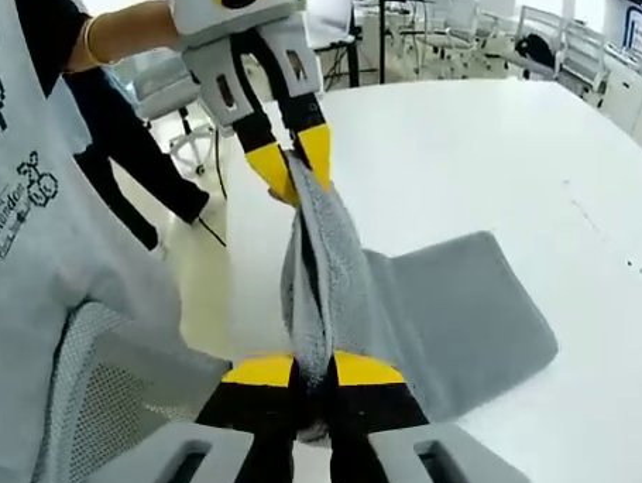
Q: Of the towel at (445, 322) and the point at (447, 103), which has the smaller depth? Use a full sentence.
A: Of the point at (447, 103) and the towel at (445, 322), the one nearer the lens is the towel at (445, 322).
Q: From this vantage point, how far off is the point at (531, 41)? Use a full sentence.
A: The point at (531, 41) sits 62.8 inches from the camera.
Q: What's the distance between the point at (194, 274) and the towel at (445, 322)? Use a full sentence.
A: The distance from the point at (194, 274) to the towel at (445, 322) is 49.5 inches.
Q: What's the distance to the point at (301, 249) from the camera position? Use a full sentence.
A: The photo places the point at (301, 249) at a depth of 5.6 inches.
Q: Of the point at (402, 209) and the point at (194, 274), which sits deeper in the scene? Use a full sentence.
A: Of the pair the point at (402, 209) and the point at (194, 274), the one farther out is the point at (194, 274).
